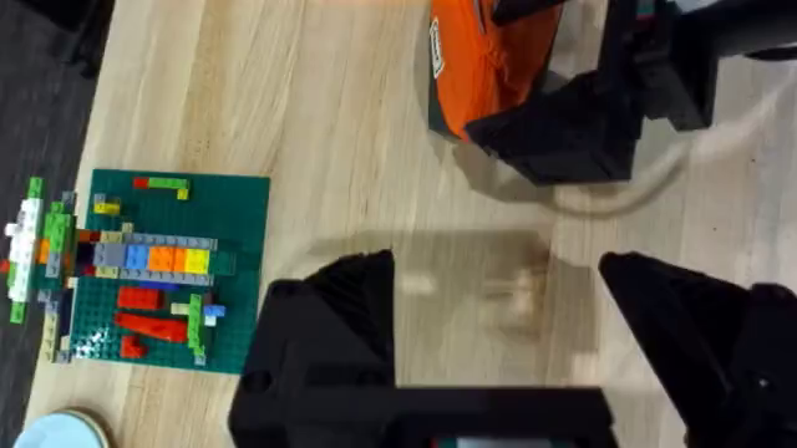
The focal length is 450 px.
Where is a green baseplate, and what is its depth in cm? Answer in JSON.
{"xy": [222, 210], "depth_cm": 37.7}
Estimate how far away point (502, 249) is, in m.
0.350
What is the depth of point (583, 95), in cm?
21.0
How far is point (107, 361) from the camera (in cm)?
38.0
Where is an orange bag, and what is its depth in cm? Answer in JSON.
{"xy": [488, 56], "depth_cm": 27.9}
